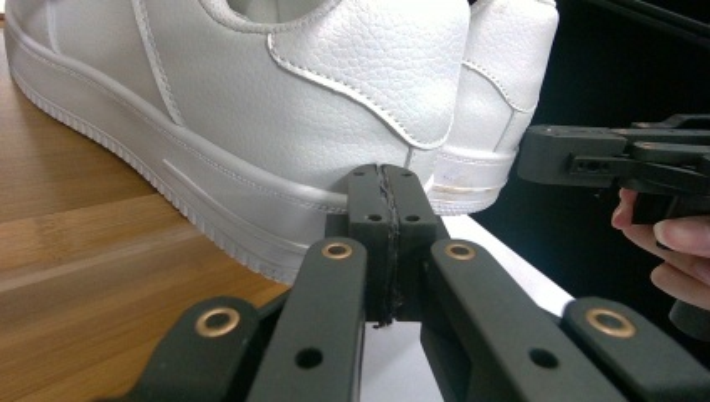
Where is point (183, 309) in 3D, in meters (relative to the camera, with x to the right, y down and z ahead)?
(-0.144, 0.092, 0.306)

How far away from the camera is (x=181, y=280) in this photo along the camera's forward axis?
325 mm

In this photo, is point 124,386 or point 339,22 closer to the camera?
point 339,22

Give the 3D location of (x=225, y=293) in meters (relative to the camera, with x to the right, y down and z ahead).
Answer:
(-0.117, 0.086, 0.330)

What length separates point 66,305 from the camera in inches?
10.92

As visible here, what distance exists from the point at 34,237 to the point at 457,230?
49.9 centimetres

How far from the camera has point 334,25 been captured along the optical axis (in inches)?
3.74

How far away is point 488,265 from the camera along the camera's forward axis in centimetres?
7.1

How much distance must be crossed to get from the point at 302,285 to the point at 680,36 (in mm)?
1129

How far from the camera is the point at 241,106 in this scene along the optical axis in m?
0.105

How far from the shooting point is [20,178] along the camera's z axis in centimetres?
13.1

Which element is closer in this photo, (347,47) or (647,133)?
(347,47)

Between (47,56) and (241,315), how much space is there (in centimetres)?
16.0

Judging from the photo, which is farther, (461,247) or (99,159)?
(99,159)

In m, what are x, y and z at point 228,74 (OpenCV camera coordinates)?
(-0.036, -0.036, 0.103)

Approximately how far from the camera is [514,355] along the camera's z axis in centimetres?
5.0

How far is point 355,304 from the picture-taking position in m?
0.060

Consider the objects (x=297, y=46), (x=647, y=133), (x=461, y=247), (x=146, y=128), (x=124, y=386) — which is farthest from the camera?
(x=124, y=386)

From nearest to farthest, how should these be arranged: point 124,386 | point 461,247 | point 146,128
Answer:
point 461,247
point 146,128
point 124,386

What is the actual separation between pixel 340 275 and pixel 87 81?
14.1cm

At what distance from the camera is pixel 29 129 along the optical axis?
0.152 m

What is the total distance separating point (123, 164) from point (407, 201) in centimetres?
12.6

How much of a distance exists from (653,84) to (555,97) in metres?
0.222
